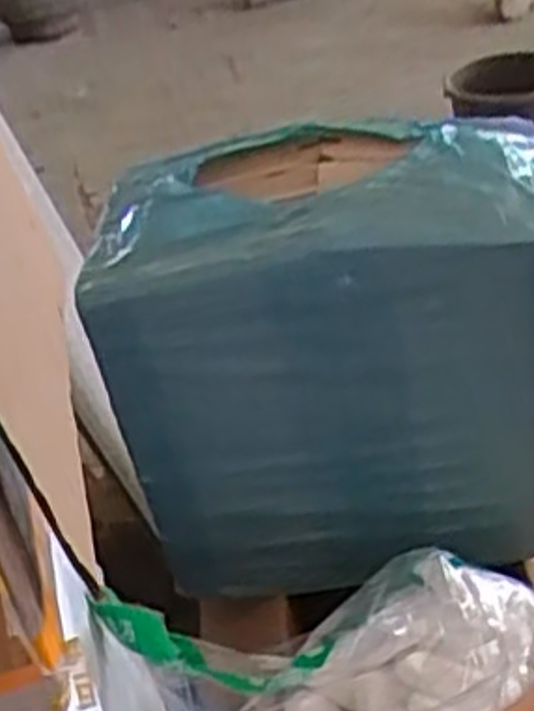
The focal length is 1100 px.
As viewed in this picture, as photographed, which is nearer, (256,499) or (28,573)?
(28,573)

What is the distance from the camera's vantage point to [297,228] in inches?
37.09

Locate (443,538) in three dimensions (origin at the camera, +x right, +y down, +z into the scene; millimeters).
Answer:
(171, 176, 1051)

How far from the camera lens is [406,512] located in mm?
1038

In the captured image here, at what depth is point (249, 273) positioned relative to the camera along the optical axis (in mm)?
911

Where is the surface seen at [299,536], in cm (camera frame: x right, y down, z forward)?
(3.1, 17.3, 104.9)

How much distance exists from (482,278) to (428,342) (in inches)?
2.78

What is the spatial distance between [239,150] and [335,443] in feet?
1.047

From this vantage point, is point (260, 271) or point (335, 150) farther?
point (335, 150)

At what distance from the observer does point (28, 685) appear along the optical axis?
17.98 inches

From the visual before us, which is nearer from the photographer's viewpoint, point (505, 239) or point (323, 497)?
point (505, 239)

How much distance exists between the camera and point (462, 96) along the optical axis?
7.460 feet

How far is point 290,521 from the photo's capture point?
1.039 meters

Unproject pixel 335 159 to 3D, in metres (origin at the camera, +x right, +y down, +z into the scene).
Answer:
(0.066, -0.184, 1.078)

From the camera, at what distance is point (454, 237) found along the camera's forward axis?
0.916 m

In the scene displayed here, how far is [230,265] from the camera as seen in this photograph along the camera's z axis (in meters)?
0.911

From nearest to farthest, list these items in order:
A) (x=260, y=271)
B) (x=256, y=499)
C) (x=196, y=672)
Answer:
(x=196, y=672) → (x=260, y=271) → (x=256, y=499)

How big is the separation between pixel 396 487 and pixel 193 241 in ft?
0.961

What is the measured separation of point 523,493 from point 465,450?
0.078m

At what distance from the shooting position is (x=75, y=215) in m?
2.762

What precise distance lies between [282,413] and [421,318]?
14.8 centimetres

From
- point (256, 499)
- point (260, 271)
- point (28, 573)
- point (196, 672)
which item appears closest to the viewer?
point (28, 573)

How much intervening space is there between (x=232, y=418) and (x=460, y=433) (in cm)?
20.7
